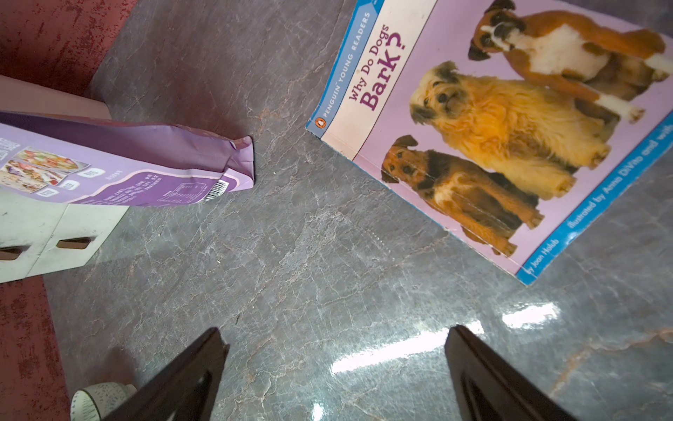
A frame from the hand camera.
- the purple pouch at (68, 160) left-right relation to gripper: Left.
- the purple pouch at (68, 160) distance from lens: 16.0 centimeters.
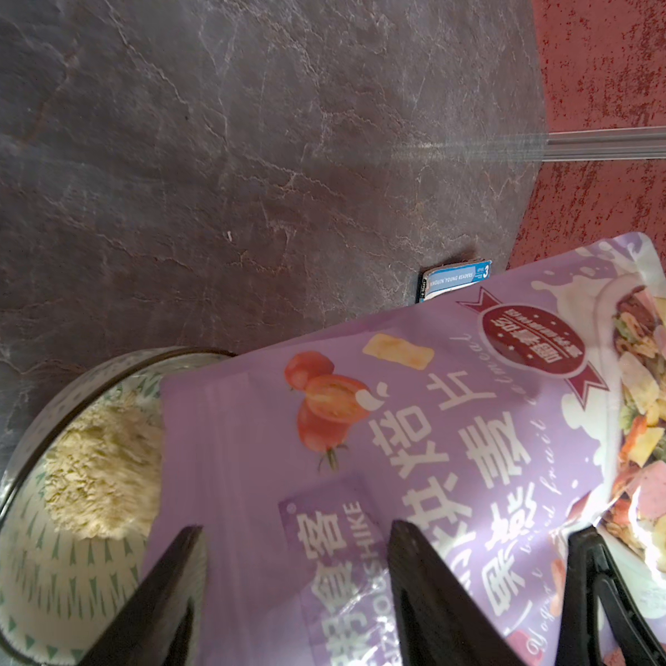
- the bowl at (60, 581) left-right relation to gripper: Left.
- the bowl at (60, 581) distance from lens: 13.8 centimeters.
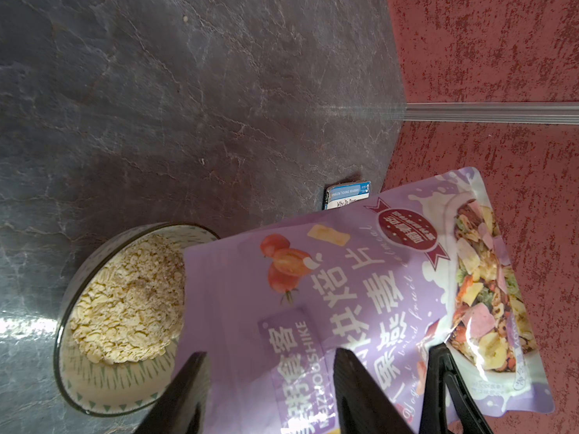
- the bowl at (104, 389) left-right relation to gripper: Left.
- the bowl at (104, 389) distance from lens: 15.9 centimeters.
